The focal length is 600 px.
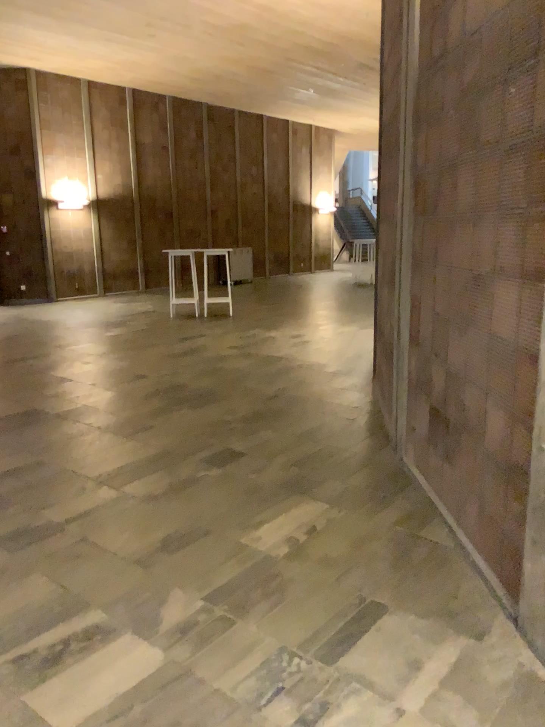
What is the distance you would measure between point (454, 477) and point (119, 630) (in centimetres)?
168

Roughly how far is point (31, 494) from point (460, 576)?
2.43m

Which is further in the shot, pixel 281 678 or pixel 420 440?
pixel 420 440

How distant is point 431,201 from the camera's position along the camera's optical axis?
3.24 meters

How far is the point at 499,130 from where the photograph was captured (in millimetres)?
2344

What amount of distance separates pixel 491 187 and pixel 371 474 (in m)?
1.94

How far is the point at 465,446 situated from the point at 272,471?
1.37 m

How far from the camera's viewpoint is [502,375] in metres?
2.37

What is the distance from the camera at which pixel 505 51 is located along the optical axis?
2273 millimetres

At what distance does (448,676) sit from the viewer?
6.77 ft

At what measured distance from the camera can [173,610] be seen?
8.03ft

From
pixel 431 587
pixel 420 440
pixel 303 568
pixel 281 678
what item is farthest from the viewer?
pixel 420 440

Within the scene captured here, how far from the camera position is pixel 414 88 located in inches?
136

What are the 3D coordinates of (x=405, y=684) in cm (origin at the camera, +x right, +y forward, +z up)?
(45, 203, -109)

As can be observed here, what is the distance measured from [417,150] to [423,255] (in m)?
0.62

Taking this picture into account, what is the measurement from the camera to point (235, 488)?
3.56 metres

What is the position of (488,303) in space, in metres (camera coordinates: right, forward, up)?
(0.90, 2.51, 0.24)

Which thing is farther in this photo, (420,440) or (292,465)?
(292,465)

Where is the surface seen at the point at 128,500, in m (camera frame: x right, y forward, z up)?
(-0.84, 3.44, -0.79)

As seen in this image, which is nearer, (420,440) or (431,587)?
(431,587)

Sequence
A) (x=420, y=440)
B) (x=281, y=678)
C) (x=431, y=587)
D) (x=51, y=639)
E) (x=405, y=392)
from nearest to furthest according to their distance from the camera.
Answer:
(x=281, y=678), (x=51, y=639), (x=431, y=587), (x=420, y=440), (x=405, y=392)

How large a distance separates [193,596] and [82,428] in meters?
2.39

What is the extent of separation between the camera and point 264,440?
4.32 meters
